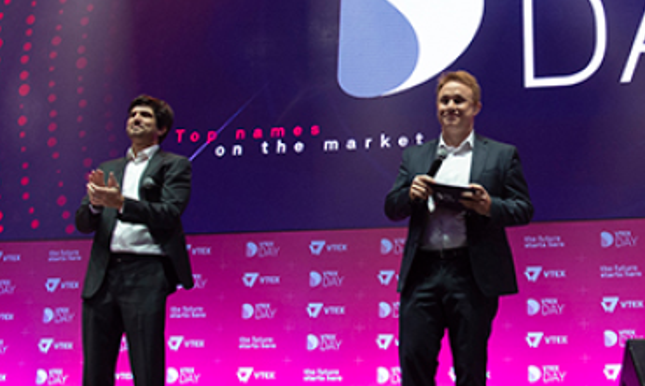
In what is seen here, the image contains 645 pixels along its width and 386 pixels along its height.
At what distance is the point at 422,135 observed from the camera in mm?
4225

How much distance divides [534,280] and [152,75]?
2307 mm

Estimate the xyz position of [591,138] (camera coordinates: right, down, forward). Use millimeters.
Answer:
(1332, -266, 4141)

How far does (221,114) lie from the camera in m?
4.43

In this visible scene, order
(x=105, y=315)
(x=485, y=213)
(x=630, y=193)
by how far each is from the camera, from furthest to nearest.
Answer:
(x=630, y=193) → (x=105, y=315) → (x=485, y=213)

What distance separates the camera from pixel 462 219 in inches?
106

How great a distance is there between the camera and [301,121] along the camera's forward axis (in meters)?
4.35

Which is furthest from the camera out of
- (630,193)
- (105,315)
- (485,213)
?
(630,193)

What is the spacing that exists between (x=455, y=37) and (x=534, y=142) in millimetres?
702

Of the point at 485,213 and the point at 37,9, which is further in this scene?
the point at 37,9

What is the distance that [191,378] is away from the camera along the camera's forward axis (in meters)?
4.08

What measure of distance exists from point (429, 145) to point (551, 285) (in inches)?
58.1

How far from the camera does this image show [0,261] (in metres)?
4.36

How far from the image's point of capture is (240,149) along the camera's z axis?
4.34 metres

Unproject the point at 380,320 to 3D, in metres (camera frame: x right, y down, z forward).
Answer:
(0.28, 0.64, 4.05)

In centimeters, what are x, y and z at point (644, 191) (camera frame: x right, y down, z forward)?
(156, -1, 405)

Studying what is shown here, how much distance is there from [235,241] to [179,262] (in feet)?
3.84

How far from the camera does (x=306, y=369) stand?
4.01 m

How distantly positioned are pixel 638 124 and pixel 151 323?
103 inches

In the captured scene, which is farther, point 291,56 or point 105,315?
point 291,56

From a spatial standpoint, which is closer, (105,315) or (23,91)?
(105,315)

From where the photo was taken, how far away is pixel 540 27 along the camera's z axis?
4.32 metres

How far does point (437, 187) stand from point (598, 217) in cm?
183
